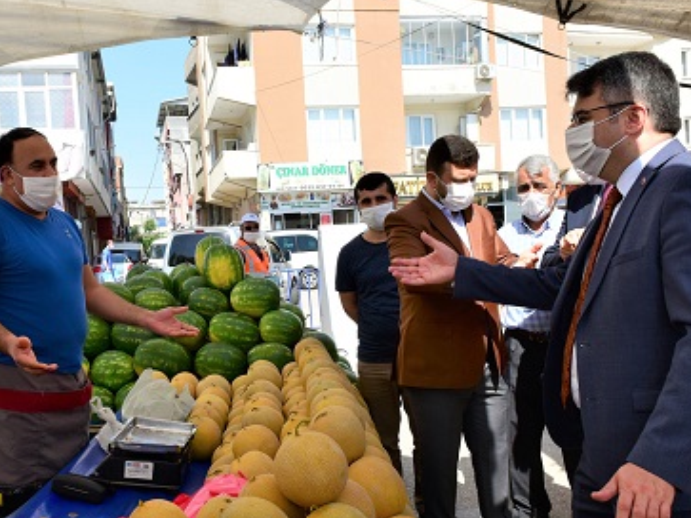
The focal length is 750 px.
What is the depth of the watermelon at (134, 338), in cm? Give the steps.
Edges: (111, 324), (149, 340)
Actual span ≈ 30.5 cm
Span in the image = √((149 - 111)² + (340 - 324)²) = 41 px
Depth = focal length · actual span / span in the image = 750 · 30.5 / 41 = 557.9 cm
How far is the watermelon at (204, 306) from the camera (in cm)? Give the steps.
Edges: (192, 290), (228, 310)
Actual span ≈ 31.3 cm
Span in the image = √((228 - 192)² + (310 - 290)²) = 41 px
Depth = focal length · actual span / span in the image = 750 · 31.3 / 41 = 572.6 cm
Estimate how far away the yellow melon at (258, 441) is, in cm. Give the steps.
Edges: (231, 442), (280, 443)
Actual span ≈ 18.4 cm
Span in the image = √((280 - 231)² + (443 - 442)²) = 49 px
Depth = focal length · actual span / span in the image = 750 · 18.4 / 49 = 281.6 cm
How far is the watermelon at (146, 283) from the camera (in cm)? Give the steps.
Edges: (125, 287), (159, 280)
Actual span ≈ 28.4 cm
Span in the image = √((159 - 125)² + (287 - 280)²) = 35 px
Depth = focal length · actual span / span in the image = 750 · 28.4 / 35 = 608.6 cm
